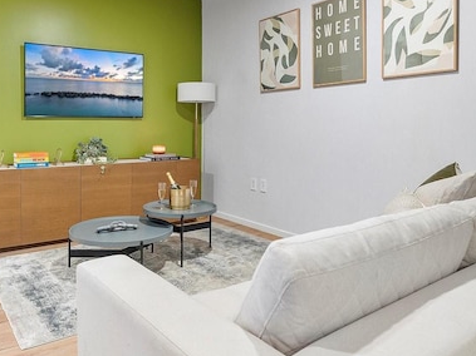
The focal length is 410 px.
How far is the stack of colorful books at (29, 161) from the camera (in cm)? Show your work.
Endpoints: (12, 160), (49, 159)
True span ≈ 34.1 cm
Span in pixels = √((49 − 12)² + (160 − 159)²) = 37 px
Depth = focal length × true span / span in pixels = 410 × 34.1 / 37 = 377.9 cm
